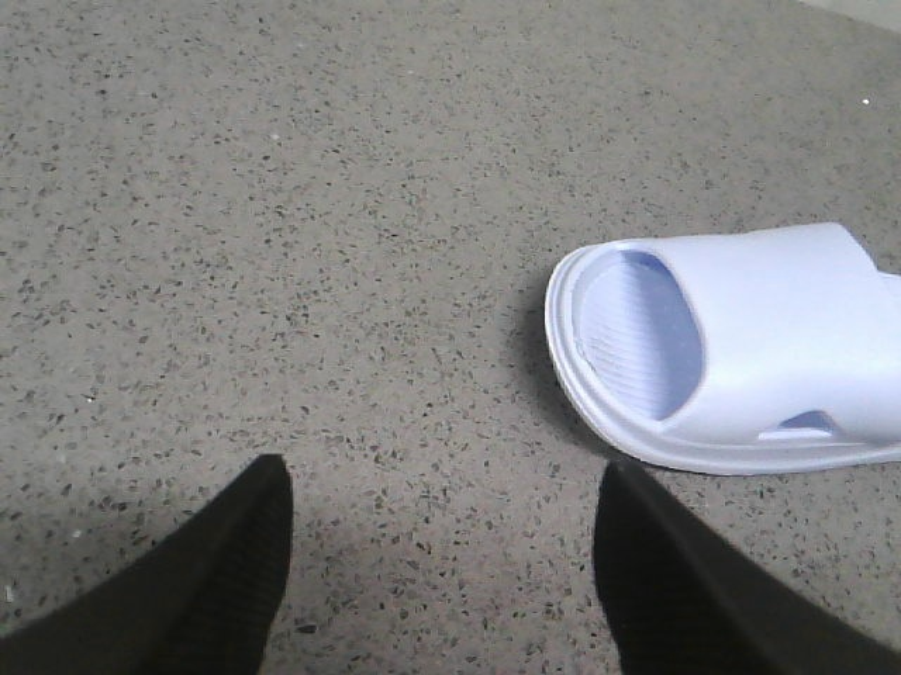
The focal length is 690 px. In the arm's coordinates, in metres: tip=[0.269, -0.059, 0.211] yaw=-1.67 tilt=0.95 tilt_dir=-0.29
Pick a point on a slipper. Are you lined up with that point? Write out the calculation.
Slipper: pixel (745, 352)
Spot straight below the gripper: (340, 610)
Gap right in the image ~ 0.119 m
Gap up in the image ~ 0.080 m
Image right, in the arm's axes = (cos(yaw), sin(yaw)) = (cos(-1.67), sin(-1.67)) = (-0.099, -0.995)
Image up, in the arm's axes = (-sin(yaw), cos(yaw)) = (0.995, -0.099)
Move = gap right * image right + gap up * image up = 0.119 * (-0.099, -0.995) + 0.080 * (0.995, -0.099) = (0.068, -0.126) m
New position = tip + move = (0.269, -0.059) + (0.068, -0.126) = (0.337, -0.185) m
Distance to move = sqrt(0.068**2 + (-0.126)**2) = 0.143 m
Lined up (within 0.02 m)? 0.143 >= 0.02, so no
